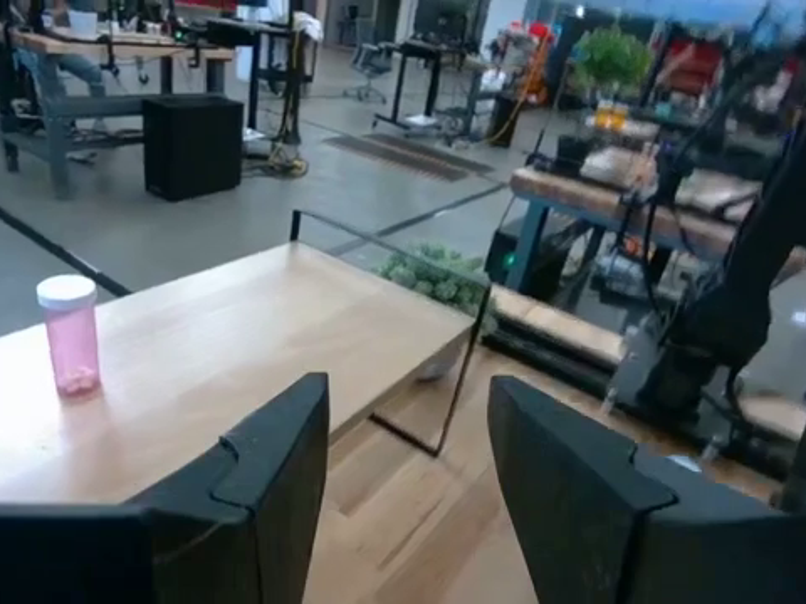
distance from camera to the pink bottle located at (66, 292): 0.268 m
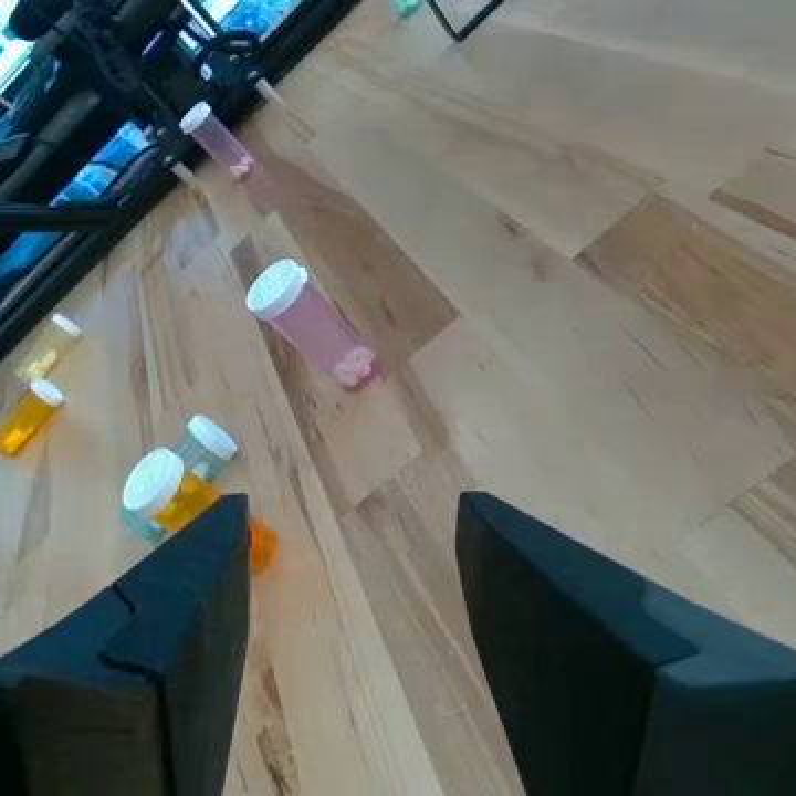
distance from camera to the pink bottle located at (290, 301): 0.284 m
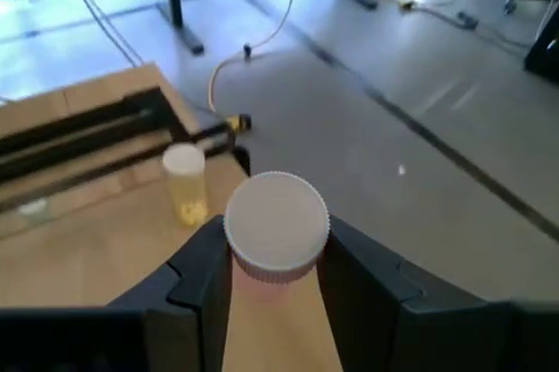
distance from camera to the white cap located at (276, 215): 0.093 m
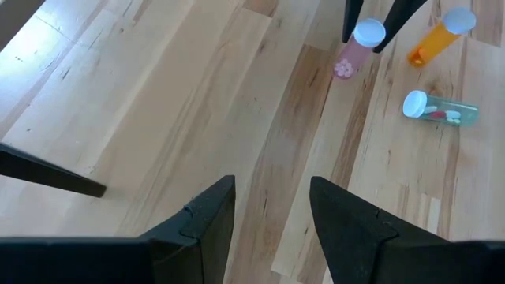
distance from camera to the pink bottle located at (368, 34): 0.217 m
